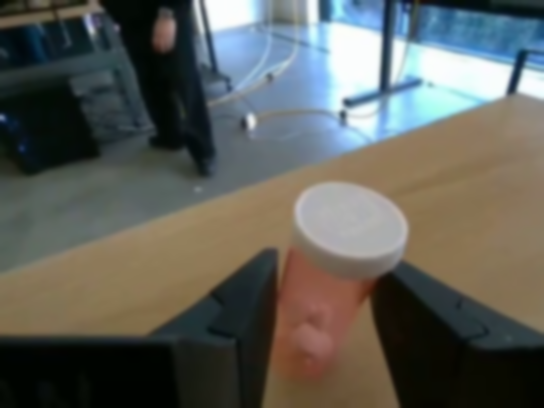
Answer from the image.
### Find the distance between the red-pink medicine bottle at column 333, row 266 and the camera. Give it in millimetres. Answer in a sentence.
The image puts the red-pink medicine bottle at column 333, row 266 at a depth of 85 millimetres.

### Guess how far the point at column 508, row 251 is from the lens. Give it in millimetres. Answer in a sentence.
The distance from the camera to the point at column 508, row 251 is 157 millimetres.

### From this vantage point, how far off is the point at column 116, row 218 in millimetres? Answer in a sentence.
The camera sees the point at column 116, row 218 at a depth of 1902 millimetres.

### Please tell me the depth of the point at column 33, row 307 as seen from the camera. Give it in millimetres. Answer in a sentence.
Measured from the camera, the point at column 33, row 307 is 161 millimetres away.

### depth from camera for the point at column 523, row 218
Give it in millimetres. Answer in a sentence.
Measured from the camera, the point at column 523, row 218 is 173 millimetres away.

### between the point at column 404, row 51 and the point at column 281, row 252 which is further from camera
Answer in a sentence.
Between the point at column 404, row 51 and the point at column 281, row 252, the greater distance from the camera belongs to the point at column 404, row 51.

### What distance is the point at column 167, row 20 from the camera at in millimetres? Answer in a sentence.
From the lens, the point at column 167, row 20 is about 1547 millimetres away.

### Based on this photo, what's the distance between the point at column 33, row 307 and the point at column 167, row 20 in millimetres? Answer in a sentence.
The actual distance between the point at column 33, row 307 and the point at column 167, row 20 is close to 1639 millimetres.

